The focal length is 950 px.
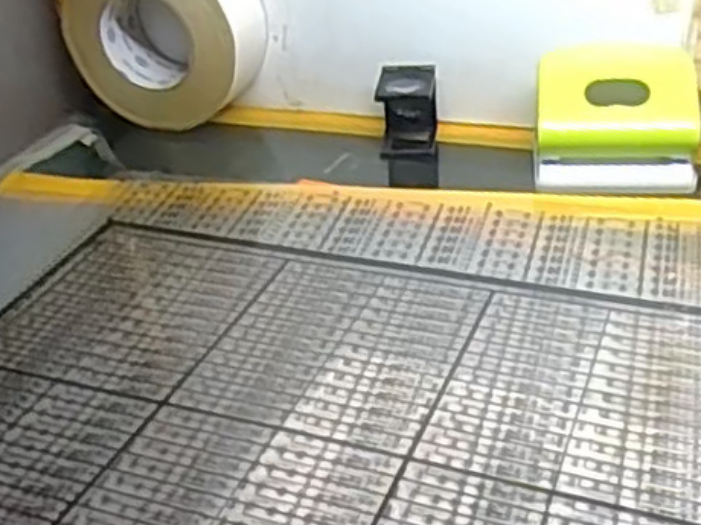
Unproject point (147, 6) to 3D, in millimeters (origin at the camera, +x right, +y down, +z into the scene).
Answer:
(-166, -209, 771)

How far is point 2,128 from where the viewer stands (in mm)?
928

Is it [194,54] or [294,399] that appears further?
[194,54]

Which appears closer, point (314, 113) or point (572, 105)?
point (572, 105)

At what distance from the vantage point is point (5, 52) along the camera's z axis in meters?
0.897

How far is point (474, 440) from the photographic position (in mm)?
411

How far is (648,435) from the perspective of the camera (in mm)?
406

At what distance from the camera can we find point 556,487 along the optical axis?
38.3cm

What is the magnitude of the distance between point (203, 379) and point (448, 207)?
20.7 centimetres

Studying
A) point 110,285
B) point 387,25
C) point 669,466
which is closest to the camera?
point 669,466

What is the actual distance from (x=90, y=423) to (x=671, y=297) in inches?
11.73

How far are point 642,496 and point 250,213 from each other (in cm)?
32.2

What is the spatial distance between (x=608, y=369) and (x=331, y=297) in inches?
5.99

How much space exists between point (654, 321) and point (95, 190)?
1.270 feet

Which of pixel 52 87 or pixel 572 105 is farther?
pixel 52 87

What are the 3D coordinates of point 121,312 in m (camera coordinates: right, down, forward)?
(-0.126, 0.028, 0.523)

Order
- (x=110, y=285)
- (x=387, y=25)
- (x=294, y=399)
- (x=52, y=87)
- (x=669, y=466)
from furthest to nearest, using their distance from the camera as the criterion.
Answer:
(x=52, y=87) → (x=387, y=25) → (x=110, y=285) → (x=294, y=399) → (x=669, y=466)

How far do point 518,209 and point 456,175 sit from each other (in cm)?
15.0

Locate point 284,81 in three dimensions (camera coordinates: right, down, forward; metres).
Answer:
(-0.053, -0.144, 0.752)

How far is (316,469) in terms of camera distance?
0.401 metres

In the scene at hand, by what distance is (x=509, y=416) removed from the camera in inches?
16.62

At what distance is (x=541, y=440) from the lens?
407 mm

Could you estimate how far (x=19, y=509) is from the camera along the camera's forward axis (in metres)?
0.396
